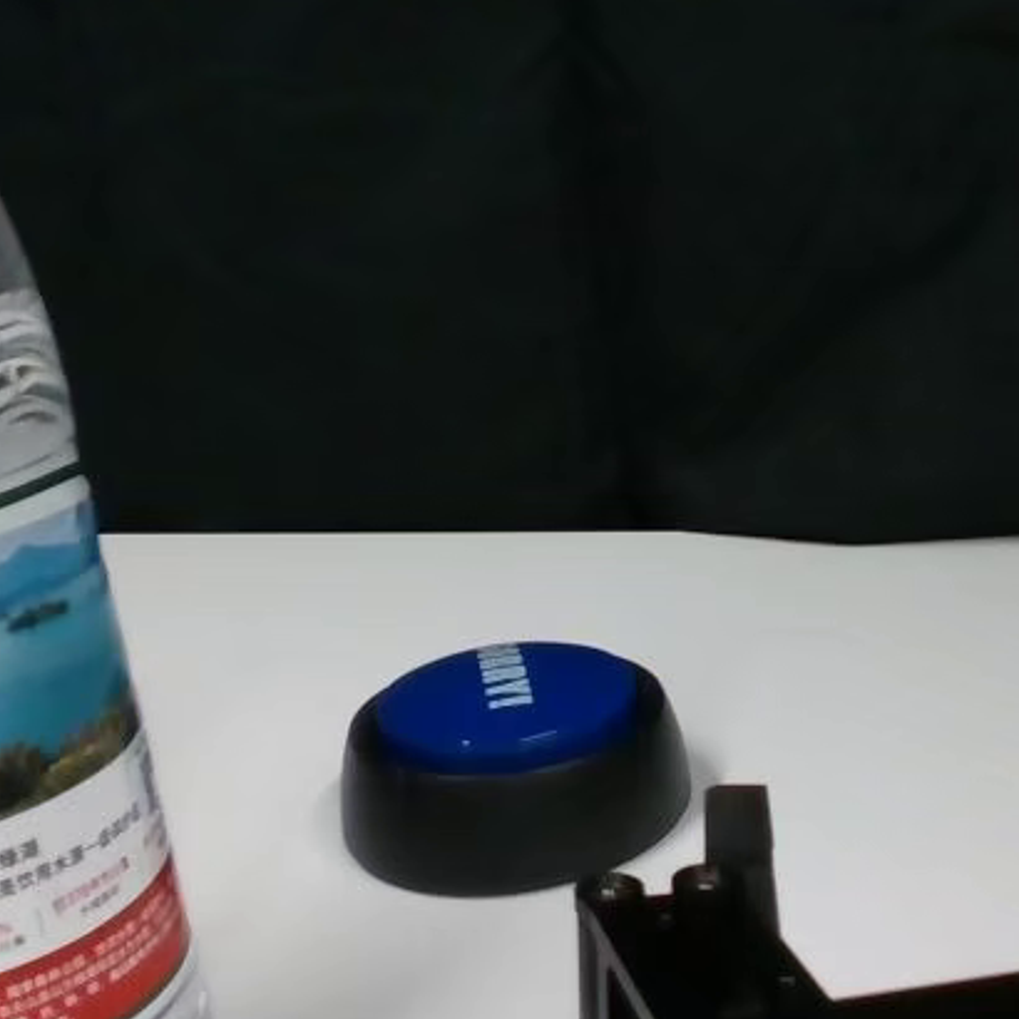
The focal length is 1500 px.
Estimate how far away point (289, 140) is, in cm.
56.0
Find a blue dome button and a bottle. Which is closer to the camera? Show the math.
Blue dome button: pixel (503, 709), depth: about 35.5 cm
Bottle: pixel (43, 1002), depth: about 23.7 cm
Compare the depths: 23.7 < 35.5
Closer: bottle
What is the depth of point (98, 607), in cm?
23.9
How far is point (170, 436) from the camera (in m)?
0.626
